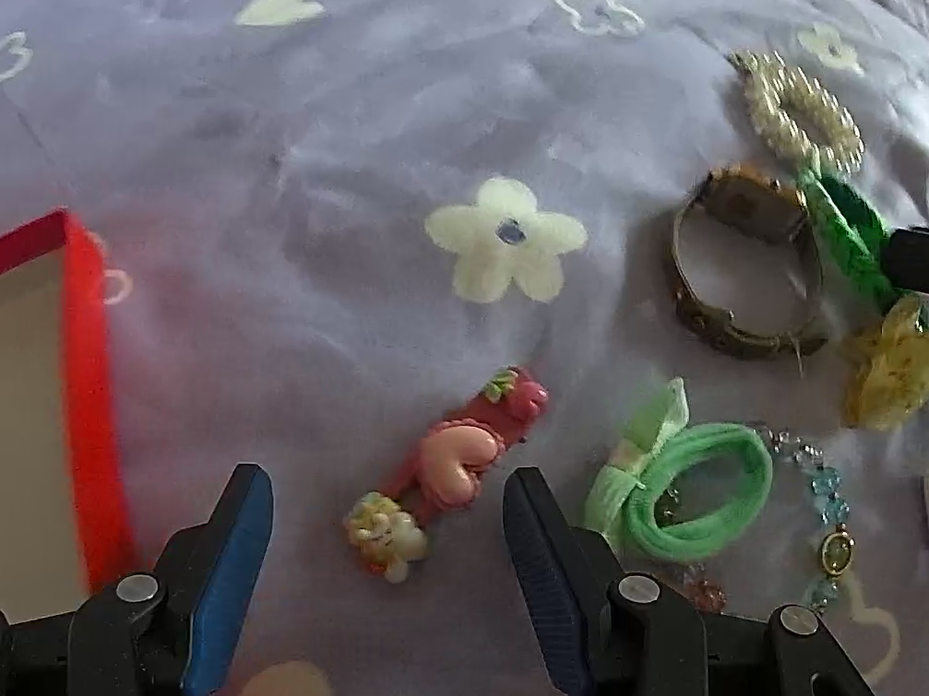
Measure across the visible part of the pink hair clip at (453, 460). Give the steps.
Actual size ~ 5.9 cm
Endpoints: (363, 560), (531, 376)
Apparent size = sqrt((531 - 363)**2 + (560 - 376)**2) = 249 px
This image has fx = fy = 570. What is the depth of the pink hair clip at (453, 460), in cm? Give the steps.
Depth = focal length * actual size / apparent size = 570 * 5.9 / 249 = 13.5 cm
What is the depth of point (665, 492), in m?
0.12
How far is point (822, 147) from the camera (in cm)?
16.8
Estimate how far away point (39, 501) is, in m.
0.14
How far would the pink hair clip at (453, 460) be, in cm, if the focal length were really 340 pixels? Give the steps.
Depth = focal length * actual size / apparent size = 340 * 5.9 / 249 = 8.1 cm
